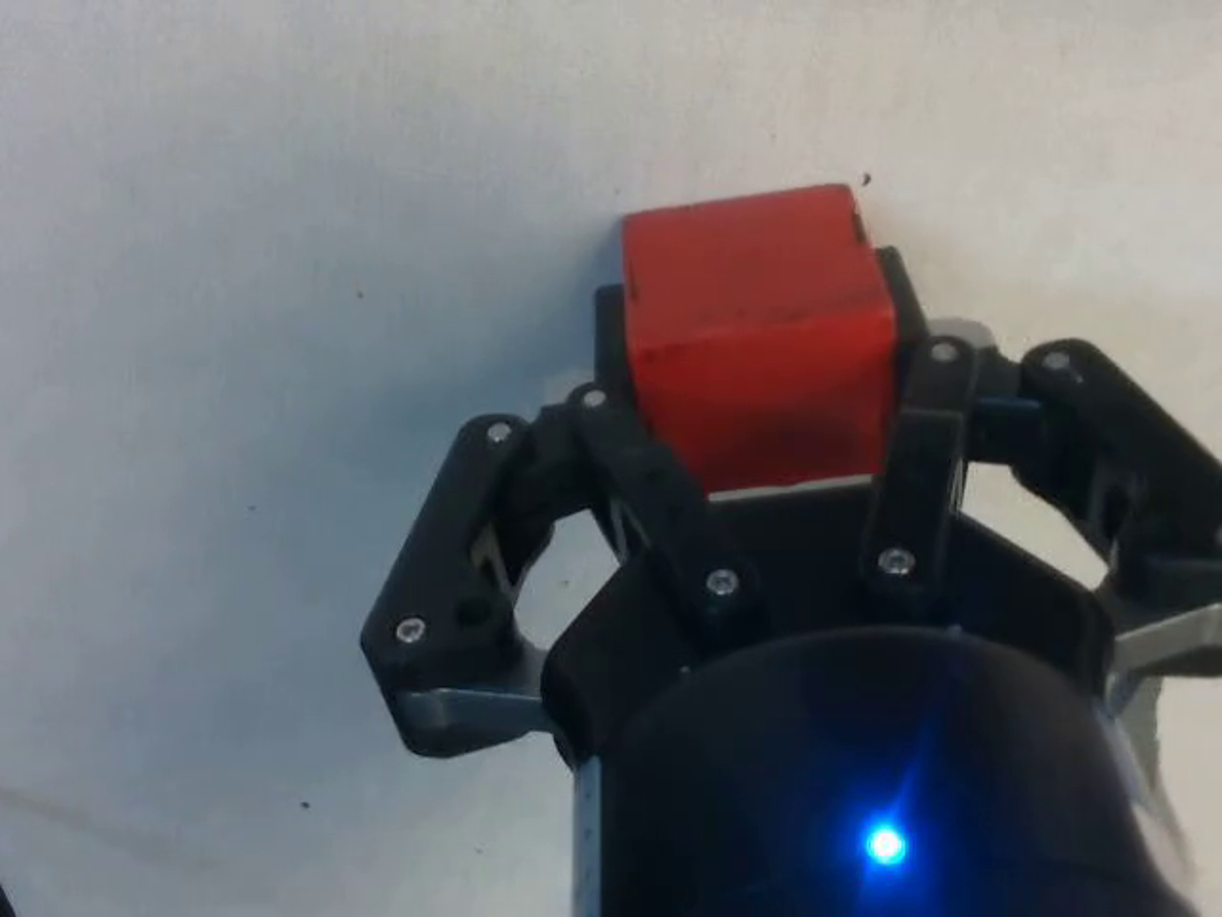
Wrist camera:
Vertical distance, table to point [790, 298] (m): 0.041
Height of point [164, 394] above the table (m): 0.000
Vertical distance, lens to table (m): 0.229
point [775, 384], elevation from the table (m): 0.053
